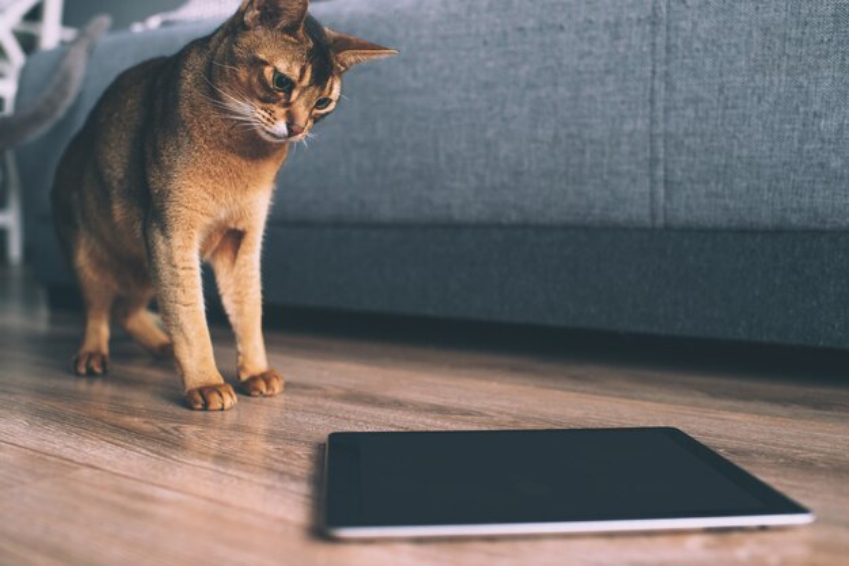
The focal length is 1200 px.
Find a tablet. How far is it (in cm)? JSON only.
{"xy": [540, 485], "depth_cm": 58.2}
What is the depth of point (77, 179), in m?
0.85
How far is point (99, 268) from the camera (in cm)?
84.8
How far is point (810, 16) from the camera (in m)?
0.77
